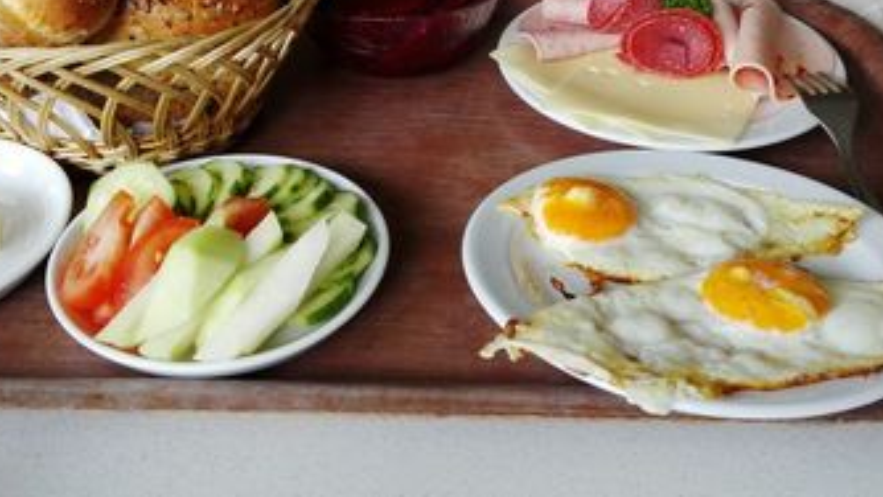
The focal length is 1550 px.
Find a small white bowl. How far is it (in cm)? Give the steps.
Location: (263, 352)
Opposite edges: (67, 331), (389, 247)
Size in pixels = sqrt((389 - 67)^2 + (331 - 247)^2) = 333 px
True size: about 12.2 cm
Depth = focal length * true size / size in pixels = 1550 * 12.2 / 333 = 56.8 cm
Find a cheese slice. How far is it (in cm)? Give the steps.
Location: (633, 96)
Opposite edges: (493, 56), (749, 120)
Size in pixels = sqrt((749 - 493)^2 + (120 - 56)^2) = 264 px
True size: about 12.6 cm
Depth = focal length * true size / size in pixels = 1550 * 12.6 / 264 = 74.0 cm
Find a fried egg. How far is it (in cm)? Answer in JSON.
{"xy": [720, 334], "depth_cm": 57.3}
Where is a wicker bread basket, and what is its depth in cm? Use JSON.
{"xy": [112, 72], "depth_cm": 64.7}
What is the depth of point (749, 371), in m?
0.55
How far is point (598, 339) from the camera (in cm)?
56.5
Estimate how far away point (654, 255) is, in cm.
61.7
